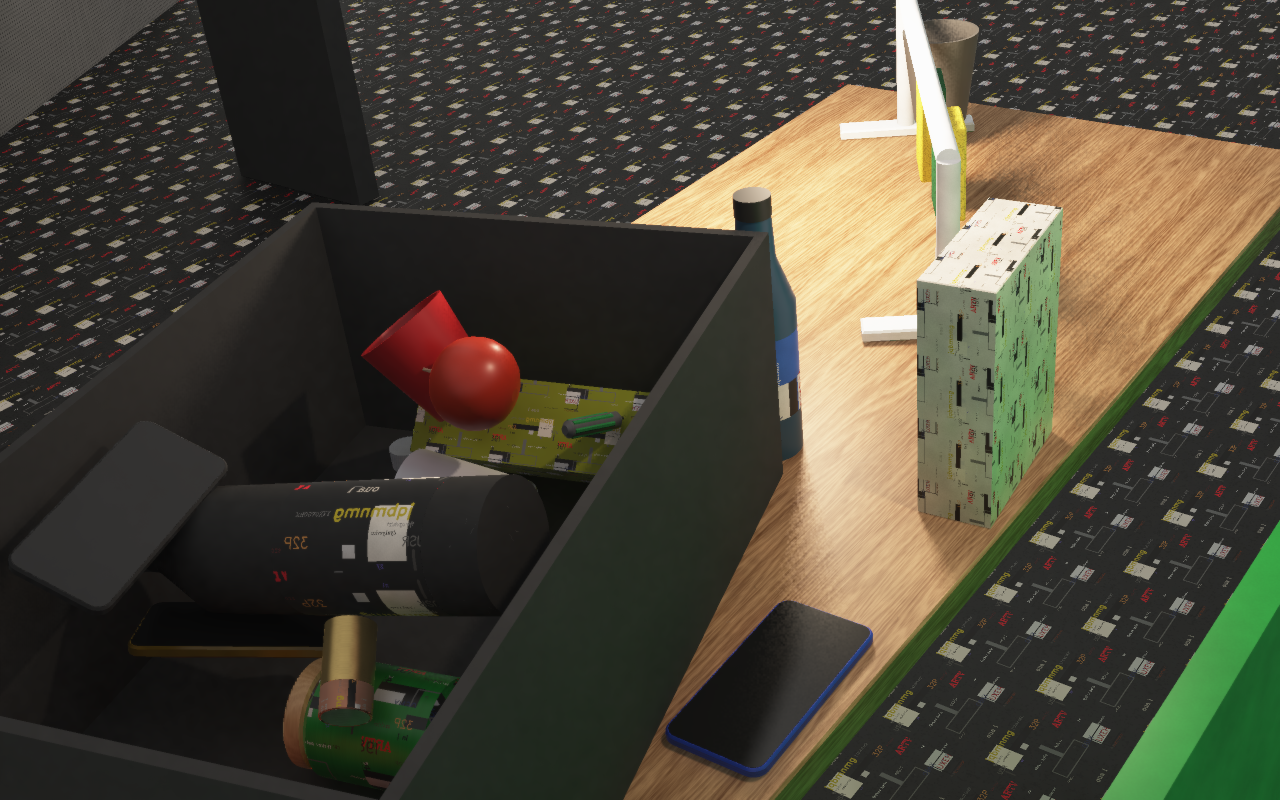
1. Tell me the distance from the viewpoint to the box at (x=986, y=359).
A. 27.9 inches
B. 65.1 inches
C. 99.6 inches
D. 42.6 inches
D. 42.6 inches
2. In the actual world, the bottle at (x=361, y=547) is how far from the box at (x=986, y=359)?
A. 27.8 inches
B. 18.2 inches
B. 18.2 inches
3. Which is the far one, the bottle at (x=361, y=547) or the screwdriver at (x=591, y=424)?
A. the screwdriver
B. the bottle
A. the screwdriver
4. camera to the battery at (x=348, y=671) distance pls
A. 36.3 inches
B. 69.2 inches
A. 36.3 inches
5. Say how far the battery at (x=348, y=671) is from the screwdriver at (x=591, y=424).
A. 25.3 inches
B. 16.8 inches
C. 7.4 inches
D. 11.1 inches
D. 11.1 inches
6. Farther one, the point at (x=293, y=79) or the point at (x=378, y=653)?
A. the point at (x=293, y=79)
B. the point at (x=378, y=653)
A. the point at (x=293, y=79)
